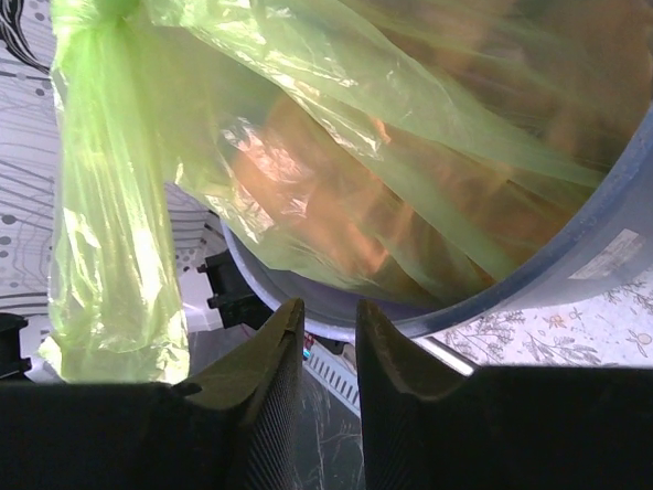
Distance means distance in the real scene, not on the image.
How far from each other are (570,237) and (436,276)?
0.087m

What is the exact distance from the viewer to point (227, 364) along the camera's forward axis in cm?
8.8

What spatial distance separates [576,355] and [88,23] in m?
0.401

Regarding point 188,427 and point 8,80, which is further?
point 8,80

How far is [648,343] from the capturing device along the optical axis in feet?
1.077

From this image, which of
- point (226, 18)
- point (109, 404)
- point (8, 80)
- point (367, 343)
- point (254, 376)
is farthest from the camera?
point (8, 80)

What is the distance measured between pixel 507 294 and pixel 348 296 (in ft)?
0.312

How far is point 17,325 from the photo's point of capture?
43.5 cm

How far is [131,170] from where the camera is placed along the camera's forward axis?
0.157 m

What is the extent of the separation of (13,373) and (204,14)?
0.438 meters

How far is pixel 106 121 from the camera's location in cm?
15.5

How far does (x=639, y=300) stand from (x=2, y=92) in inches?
30.14

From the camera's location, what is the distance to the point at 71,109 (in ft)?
0.504

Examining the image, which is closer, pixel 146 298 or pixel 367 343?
pixel 367 343

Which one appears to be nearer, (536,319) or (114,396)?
(114,396)

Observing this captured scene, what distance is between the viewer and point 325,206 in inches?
8.13

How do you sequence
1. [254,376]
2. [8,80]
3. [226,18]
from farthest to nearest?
1. [8,80]
2. [226,18]
3. [254,376]

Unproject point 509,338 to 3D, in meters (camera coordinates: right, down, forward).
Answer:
(0.173, 0.088, 0.403)

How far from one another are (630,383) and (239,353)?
0.075m

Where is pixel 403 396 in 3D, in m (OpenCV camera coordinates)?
(0.012, 0.023, 0.066)

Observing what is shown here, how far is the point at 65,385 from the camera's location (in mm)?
35

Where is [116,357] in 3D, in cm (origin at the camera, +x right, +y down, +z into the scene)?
(-8.1, 4.3, 16.4)

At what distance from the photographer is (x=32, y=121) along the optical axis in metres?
0.606
